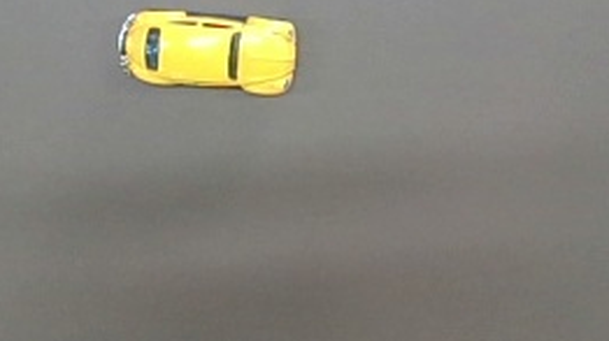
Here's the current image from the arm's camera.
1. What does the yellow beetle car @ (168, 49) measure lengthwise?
around 4 inches
